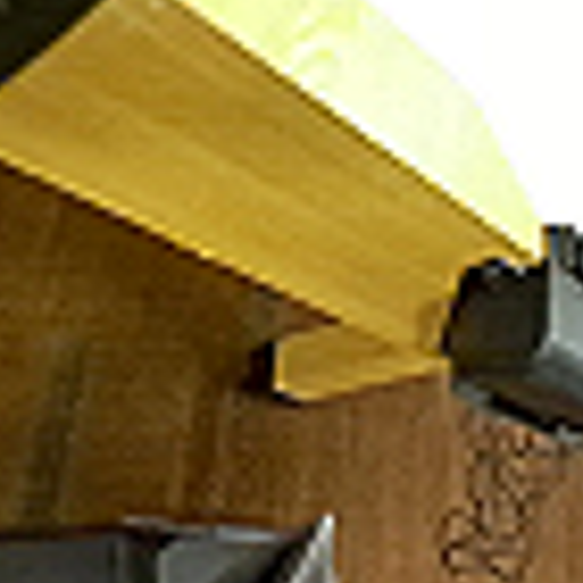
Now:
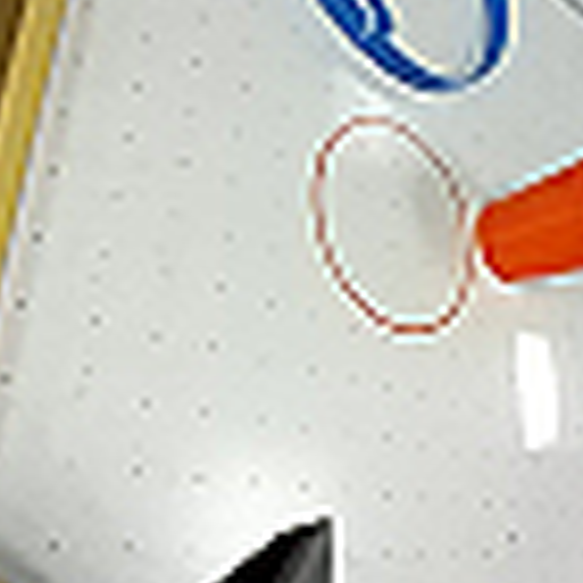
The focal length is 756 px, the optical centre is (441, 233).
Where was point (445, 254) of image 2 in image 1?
out of view
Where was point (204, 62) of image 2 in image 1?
out of view
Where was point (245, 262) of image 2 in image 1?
out of view
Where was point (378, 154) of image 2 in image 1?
out of view
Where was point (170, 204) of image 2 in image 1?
out of view
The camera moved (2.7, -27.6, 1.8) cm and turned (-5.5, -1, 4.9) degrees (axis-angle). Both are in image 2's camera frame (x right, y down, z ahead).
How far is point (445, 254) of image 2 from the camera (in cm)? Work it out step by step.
In image 1: out of view, so can't triangulate
Depth ≈ 44.6 cm
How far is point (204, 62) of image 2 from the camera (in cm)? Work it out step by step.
In image 1: out of view, so can't triangulate
Depth ≈ 35.2 cm
